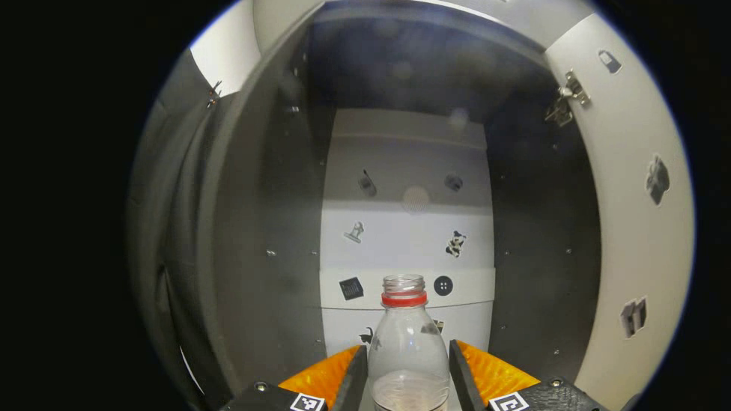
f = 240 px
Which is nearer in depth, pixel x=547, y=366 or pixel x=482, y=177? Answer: Pixel x=547, y=366.
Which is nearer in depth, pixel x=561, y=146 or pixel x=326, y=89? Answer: Pixel x=561, y=146.
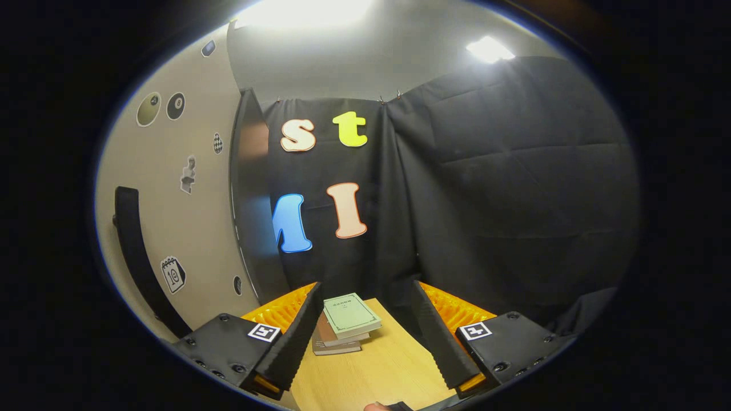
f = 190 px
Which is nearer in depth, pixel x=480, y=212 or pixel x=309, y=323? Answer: Pixel x=309, y=323.
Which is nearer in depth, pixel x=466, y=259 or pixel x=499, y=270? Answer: Pixel x=499, y=270.
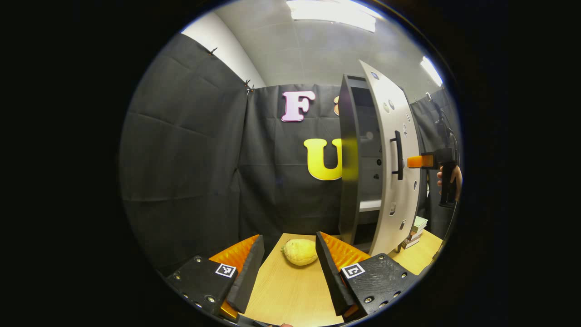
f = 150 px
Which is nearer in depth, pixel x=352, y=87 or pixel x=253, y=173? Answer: Pixel x=352, y=87.
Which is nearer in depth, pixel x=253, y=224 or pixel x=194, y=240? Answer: Pixel x=194, y=240.
